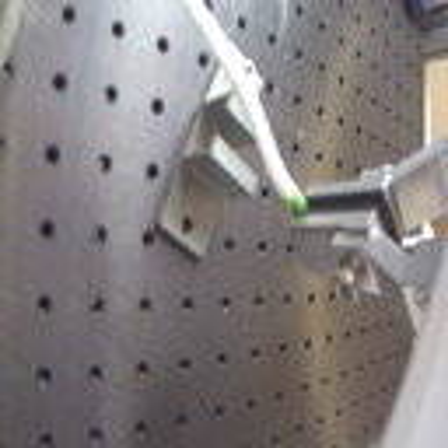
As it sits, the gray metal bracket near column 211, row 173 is 0.03 m tall.
